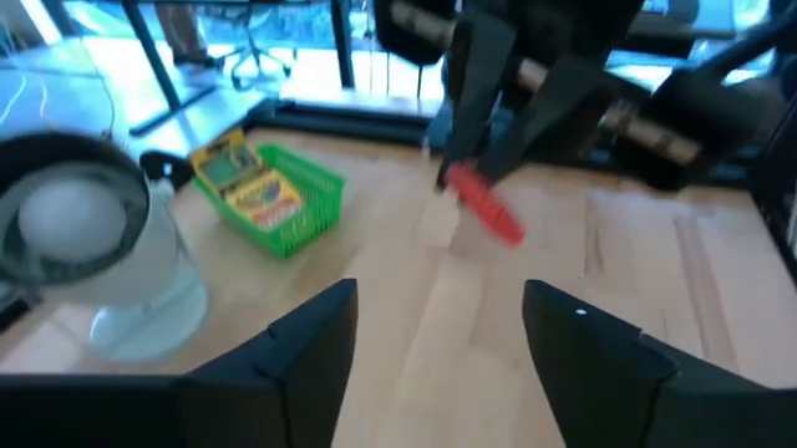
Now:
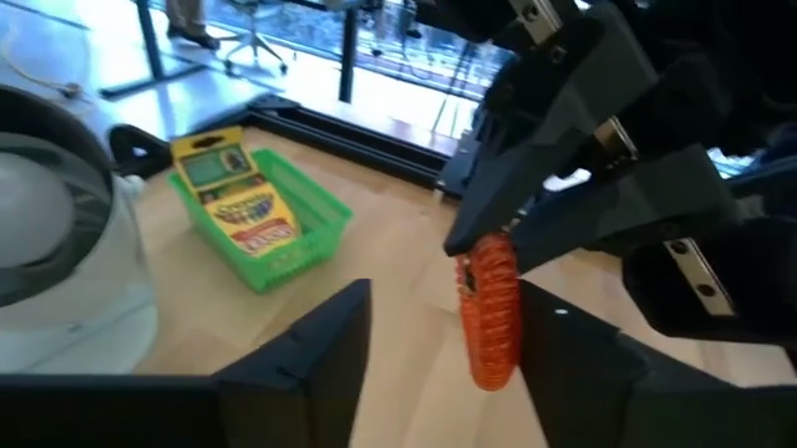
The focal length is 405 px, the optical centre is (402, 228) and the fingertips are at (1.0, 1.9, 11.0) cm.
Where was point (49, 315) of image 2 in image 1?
[117, 297]
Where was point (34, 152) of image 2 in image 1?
[87, 175]
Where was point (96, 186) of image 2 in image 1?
[137, 195]
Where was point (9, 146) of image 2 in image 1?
[69, 174]
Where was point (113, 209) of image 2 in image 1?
[150, 210]
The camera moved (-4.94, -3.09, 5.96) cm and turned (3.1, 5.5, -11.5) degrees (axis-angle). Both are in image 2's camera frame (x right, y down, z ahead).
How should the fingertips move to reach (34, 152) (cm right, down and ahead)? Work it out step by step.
Match in image 1: (87, 175)
Lens distortion: small
With the camera's turn undone = (87, 175) rotated by (-3.1, -5.5, 11.5) degrees = (40, 123)
Disparity in y = 123 - 152 = -29 px
Pixels from centre = 123 - 228 = -105 px
Depth = (focal length * move down - pixels from centre * move ahead) / disparity = (405 * (-3.09) - (-105) * 5.96) / (-29) = (-1251.45 - (-625.8)) / (-29) = -625.65 / (-29) = 21.6 cm
Right of the camera ≈ -19.9 cm
Down from the camera ≈ -4.1 cm
Offset = (right, down, depth) - fingertips = (-19.9, -4.1, 21.6) - (1.0, 1.9, 11.0) = (-20.9, -6.0, 10.6) cm
If I closed now, would that point be between the fingertips? no
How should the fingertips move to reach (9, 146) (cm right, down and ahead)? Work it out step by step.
Match in image 1: (69, 174)
Lens distortion: small
With the camera's turn undone = (69, 174) rotated by (-3.1, -5.5, 11.5) degrees = (20, 118)
Disparity in y = 118 - 146 = -28 px
Pixels from centre = 118 - 228 = -110 px
Depth = (focal length * move down - pixels from centre * move ahead) / disparity = (405 * (-3.09) - (-110) * 5.96) / (-28) = (-1251.45 - (-655.6)) / (-28) = -595.85 / (-28) = 21.3 cm
Right of the camera ≈ -20.9 cm
Down from the camera ≈ -4.3 cm
Offset = (right, down, depth) - fingertips = (-20.9, -4.3, 21.3) - (1.0, 1.9, 11.0) = (-21.9, -6.2, 10.3) cm
If I closed now, would that point be between the fingertips? no
